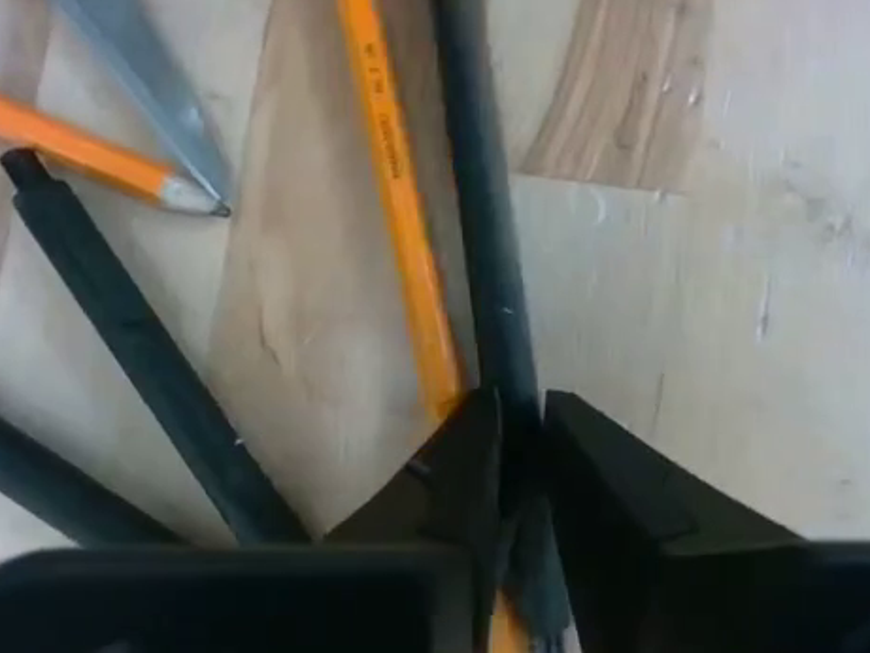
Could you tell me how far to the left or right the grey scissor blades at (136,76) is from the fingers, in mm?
Probably 60 mm left.
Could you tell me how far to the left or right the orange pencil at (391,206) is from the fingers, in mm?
Probably 22 mm left.
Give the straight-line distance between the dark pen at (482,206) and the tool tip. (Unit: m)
It measures 0.042 m.
